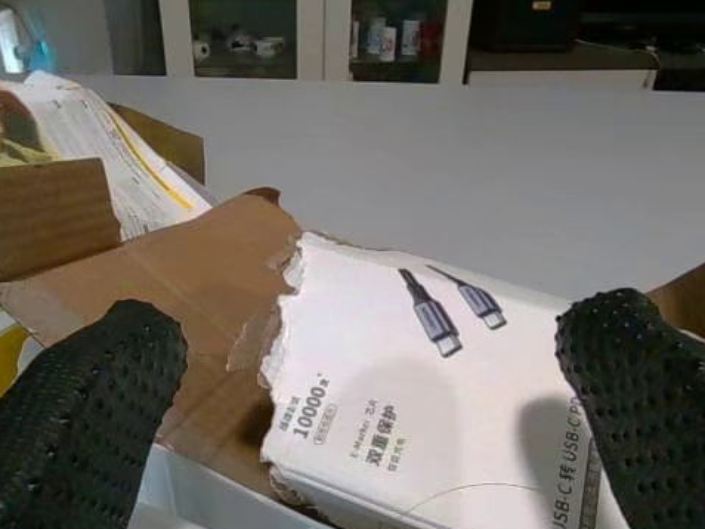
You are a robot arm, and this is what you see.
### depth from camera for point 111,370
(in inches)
It's 3.0 inches away.

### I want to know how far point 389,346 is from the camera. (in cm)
I'd say 13.7 centimetres.

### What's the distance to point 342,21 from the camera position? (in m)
It's 1.282 metres away.

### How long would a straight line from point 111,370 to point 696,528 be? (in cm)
It's about 7.5 centimetres.

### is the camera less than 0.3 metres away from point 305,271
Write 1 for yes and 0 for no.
1

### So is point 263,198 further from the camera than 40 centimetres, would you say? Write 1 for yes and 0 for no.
0

